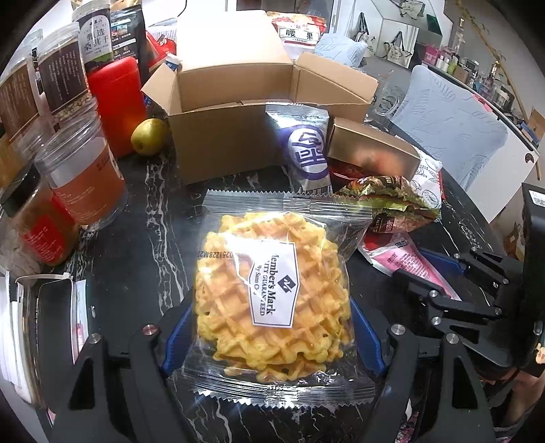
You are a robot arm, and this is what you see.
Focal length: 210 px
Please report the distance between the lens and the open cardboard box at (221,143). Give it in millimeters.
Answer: Its depth is about 192 mm.
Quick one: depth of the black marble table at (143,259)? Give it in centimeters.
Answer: I'd say 16.4 cm.
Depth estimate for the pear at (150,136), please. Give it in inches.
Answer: The depth is 8.7 in.
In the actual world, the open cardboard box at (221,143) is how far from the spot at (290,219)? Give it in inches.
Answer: Somewhere around 5.2 in.
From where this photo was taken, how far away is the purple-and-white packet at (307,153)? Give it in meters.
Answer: Depth: 0.166 m.
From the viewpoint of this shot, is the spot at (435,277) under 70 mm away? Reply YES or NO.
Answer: NO.
